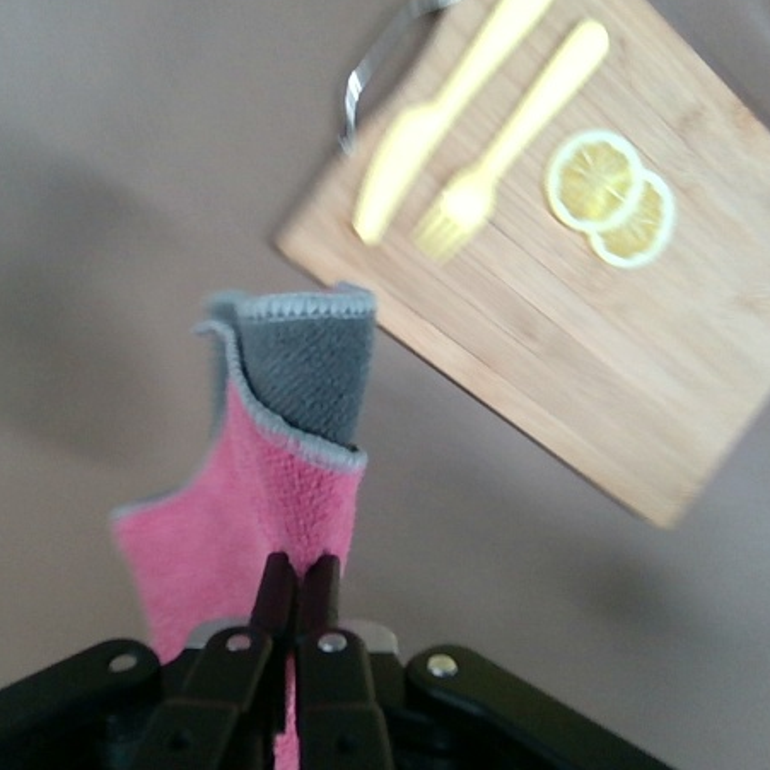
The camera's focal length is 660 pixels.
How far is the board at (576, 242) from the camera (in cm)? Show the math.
True size ≈ 24.0 cm
Edge pixels: (468, 388), (708, 66)
Size in pixels = sqrt((708 - 468)^2 + (388 - 66)^2) = 402 px
Depth = focal length * true size / size in pixels = 660 * 24.0 / 402 = 39.4 cm
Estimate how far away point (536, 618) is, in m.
0.464
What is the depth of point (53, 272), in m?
0.353
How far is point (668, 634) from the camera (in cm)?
49.2
